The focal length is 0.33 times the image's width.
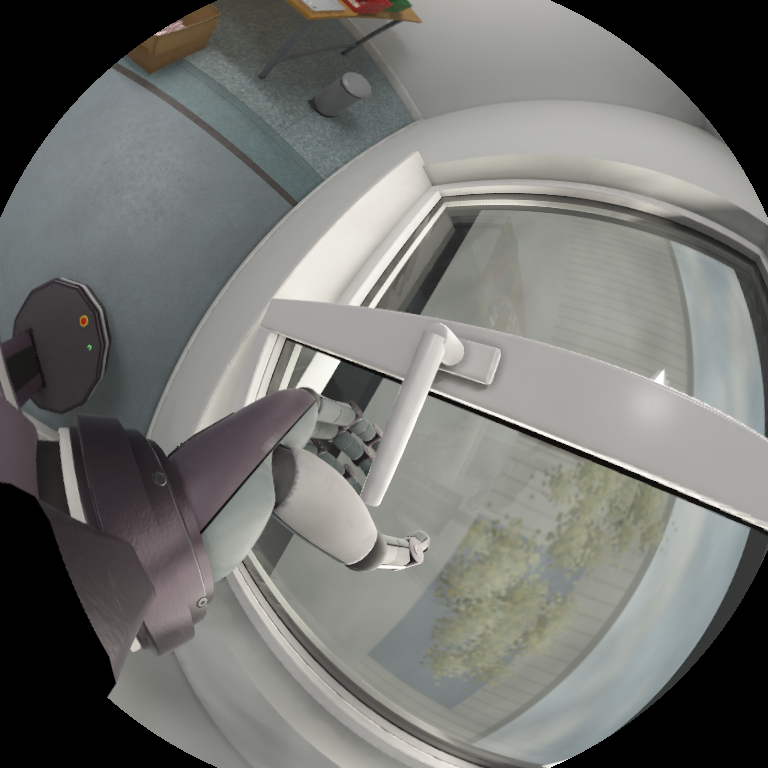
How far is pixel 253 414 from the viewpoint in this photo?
3.23 inches

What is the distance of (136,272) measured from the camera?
748mm

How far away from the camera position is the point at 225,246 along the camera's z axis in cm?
108.0

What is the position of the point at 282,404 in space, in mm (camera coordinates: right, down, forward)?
(-42, 8, 97)

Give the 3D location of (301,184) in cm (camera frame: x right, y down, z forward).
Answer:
(-54.3, -131.3, 123.3)

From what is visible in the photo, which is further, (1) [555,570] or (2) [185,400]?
(1) [555,570]

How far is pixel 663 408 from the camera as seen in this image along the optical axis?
0.298 ft

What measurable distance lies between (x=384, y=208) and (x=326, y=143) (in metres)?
1.417

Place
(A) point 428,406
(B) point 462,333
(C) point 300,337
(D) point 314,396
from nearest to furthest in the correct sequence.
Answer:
1. (D) point 314,396
2. (B) point 462,333
3. (C) point 300,337
4. (A) point 428,406

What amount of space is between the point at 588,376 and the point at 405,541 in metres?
0.155

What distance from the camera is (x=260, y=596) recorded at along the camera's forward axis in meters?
0.331

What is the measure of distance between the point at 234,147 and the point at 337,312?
5.297ft

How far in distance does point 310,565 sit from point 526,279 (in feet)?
12.363

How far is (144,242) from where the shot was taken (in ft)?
2.360

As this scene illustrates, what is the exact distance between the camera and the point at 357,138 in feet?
4.317

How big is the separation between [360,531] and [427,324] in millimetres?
178

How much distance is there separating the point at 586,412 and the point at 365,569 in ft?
0.519

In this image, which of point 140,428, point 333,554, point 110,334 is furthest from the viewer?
point 140,428

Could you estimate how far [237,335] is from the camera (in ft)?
2.179

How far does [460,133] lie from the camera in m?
0.730

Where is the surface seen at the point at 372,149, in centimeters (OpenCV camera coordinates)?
(-8.9, -182.1, 135.7)

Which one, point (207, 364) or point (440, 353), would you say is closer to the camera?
point (440, 353)

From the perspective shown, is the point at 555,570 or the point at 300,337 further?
the point at 555,570
